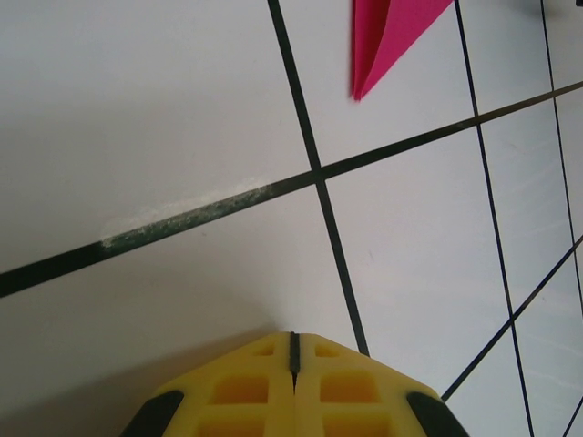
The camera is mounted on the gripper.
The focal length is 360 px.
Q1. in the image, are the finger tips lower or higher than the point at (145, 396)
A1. Higher.

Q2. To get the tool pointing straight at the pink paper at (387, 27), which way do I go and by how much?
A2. Right 32 mm and up 77 mm.

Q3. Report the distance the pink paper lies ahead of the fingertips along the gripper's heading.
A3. 71 mm.

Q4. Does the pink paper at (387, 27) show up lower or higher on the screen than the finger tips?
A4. Higher.

